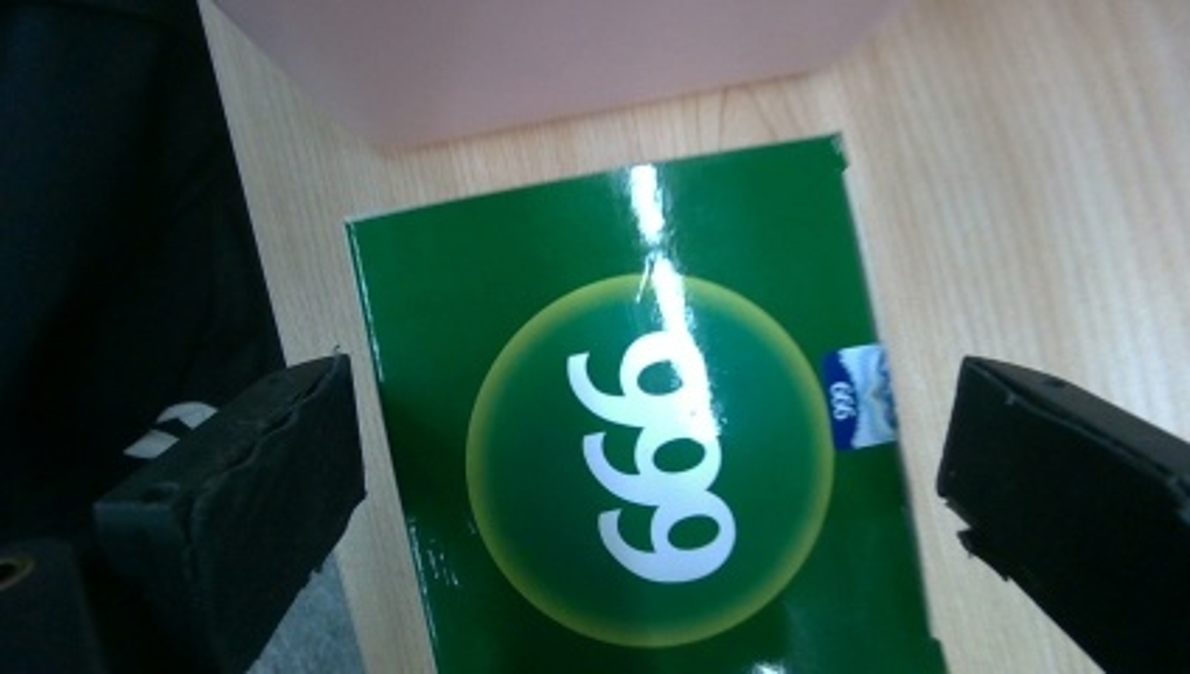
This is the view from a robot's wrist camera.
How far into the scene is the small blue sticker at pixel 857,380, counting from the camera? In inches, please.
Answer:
3.6
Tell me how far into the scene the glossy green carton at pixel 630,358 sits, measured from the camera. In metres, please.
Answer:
0.090
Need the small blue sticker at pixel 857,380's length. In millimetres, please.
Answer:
14
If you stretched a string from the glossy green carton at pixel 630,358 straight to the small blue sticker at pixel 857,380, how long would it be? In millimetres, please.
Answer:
35
